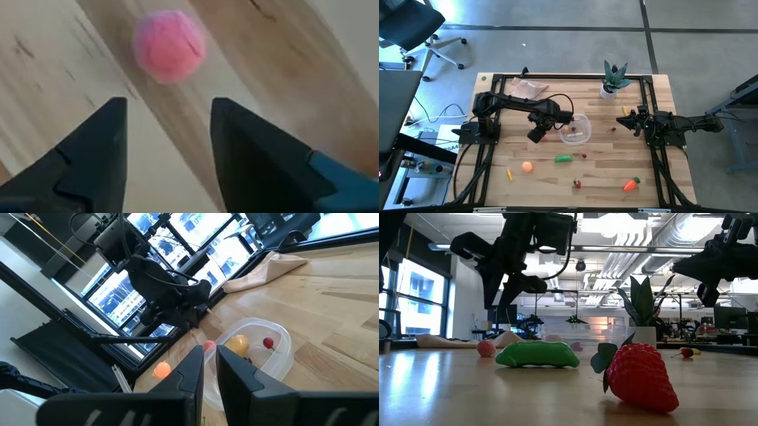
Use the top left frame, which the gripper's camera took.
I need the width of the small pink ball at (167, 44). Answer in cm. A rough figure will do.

3 cm.

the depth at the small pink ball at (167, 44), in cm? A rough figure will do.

17 cm.

